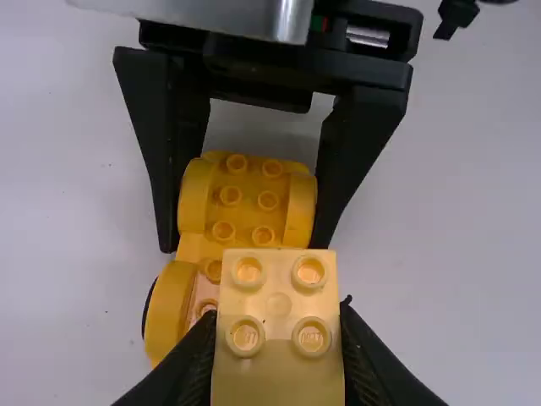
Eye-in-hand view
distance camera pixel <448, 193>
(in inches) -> 7 in
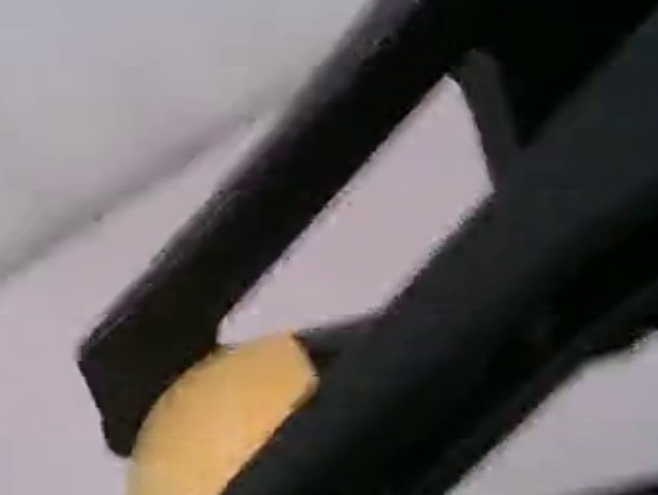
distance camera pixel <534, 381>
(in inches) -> 2 in
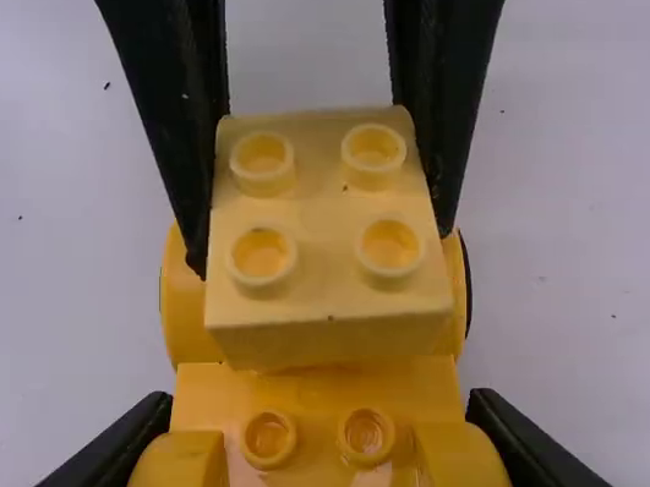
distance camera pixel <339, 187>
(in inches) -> 3 in
